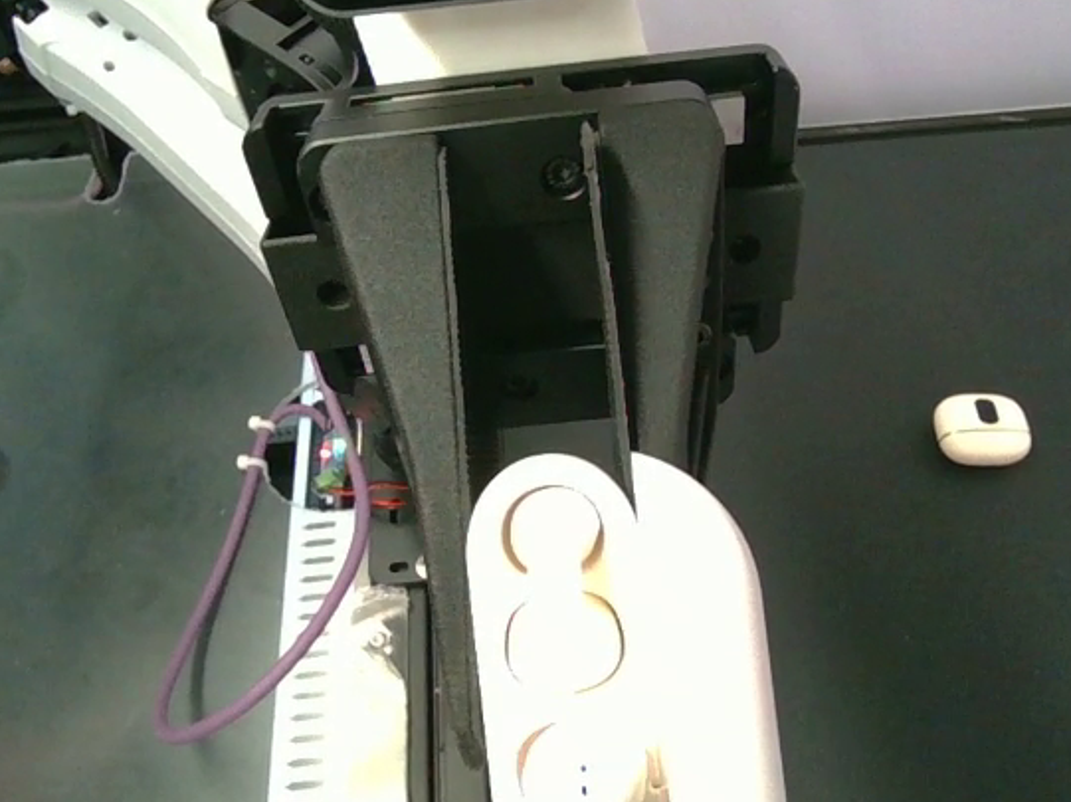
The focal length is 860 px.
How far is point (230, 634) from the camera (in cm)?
47.1
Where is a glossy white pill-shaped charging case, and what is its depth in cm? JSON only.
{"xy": [642, 698], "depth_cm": 10.5}
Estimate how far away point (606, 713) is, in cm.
10.5
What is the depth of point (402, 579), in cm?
47.9
